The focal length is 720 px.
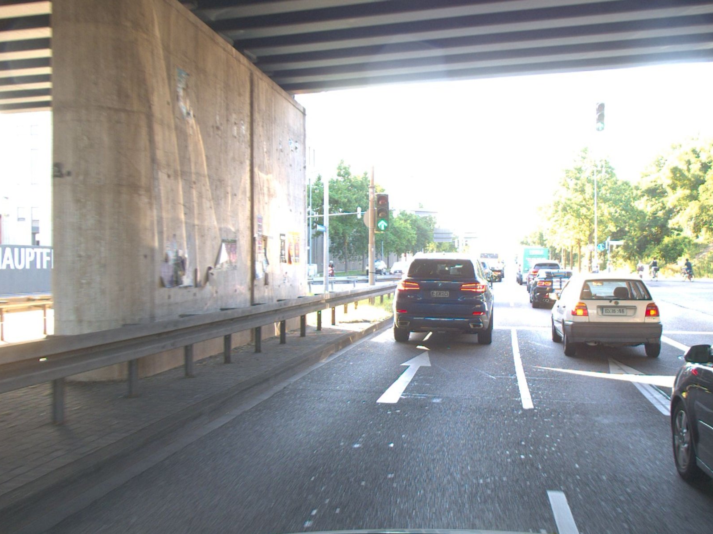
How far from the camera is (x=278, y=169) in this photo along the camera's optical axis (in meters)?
14.2

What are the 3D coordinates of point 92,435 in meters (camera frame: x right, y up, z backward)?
(-2.11, -1.28, -5.83)

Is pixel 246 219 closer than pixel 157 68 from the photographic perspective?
No

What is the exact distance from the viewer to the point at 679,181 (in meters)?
76.1

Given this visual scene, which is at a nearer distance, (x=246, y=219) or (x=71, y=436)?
(x=71, y=436)

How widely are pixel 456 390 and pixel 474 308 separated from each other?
458 cm

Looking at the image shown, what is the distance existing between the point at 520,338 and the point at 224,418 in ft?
30.7

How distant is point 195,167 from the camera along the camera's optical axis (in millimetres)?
10206

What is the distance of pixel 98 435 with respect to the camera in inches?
230

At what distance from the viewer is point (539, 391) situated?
8864 mm

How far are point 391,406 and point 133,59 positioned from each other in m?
4.93

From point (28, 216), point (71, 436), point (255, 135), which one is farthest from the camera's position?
point (28, 216)

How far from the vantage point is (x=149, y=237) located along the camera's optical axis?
8.83 m

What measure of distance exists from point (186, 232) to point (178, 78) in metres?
1.96

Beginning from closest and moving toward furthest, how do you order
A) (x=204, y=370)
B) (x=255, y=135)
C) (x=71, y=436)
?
(x=71, y=436) < (x=204, y=370) < (x=255, y=135)

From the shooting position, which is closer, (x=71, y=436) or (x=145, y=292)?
(x=71, y=436)

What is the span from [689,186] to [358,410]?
7796 centimetres

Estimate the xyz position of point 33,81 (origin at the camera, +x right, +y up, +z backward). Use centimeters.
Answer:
(-701, 384, -1592)

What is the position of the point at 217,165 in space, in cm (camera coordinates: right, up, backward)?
(-212, 147, -1106)

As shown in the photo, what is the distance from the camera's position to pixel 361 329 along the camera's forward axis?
50.7ft

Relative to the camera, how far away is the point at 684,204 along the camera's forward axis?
243ft

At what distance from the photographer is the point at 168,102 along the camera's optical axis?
30.7 ft

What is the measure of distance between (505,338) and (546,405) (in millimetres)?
7363
